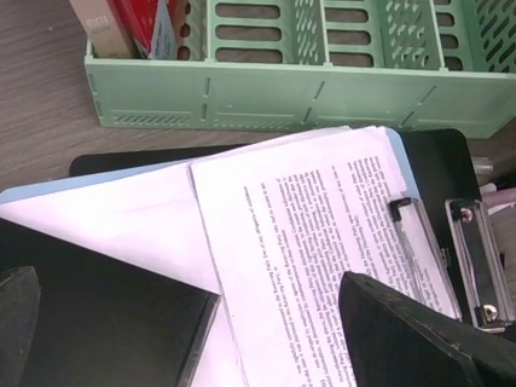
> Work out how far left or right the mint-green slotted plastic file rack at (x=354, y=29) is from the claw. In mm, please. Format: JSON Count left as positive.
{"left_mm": -146}
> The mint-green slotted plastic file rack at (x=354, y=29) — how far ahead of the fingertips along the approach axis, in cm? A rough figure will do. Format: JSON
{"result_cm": 34}
